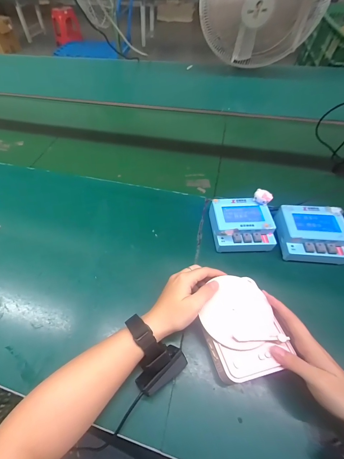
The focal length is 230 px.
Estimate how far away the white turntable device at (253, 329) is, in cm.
33.3
